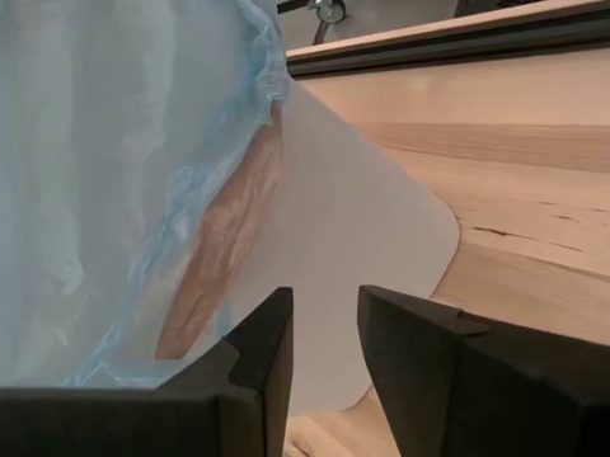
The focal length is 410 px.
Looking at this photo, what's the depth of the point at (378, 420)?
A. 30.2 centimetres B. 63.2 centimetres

A. 30.2 centimetres

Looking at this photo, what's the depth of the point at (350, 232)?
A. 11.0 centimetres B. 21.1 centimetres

B. 21.1 centimetres

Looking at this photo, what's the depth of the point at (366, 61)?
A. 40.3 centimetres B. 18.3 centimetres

A. 40.3 centimetres

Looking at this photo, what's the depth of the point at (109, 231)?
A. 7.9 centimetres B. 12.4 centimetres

B. 12.4 centimetres

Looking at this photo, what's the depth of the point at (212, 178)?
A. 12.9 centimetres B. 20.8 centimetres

A. 12.9 centimetres

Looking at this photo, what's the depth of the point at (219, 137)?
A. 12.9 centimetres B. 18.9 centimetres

A. 12.9 centimetres

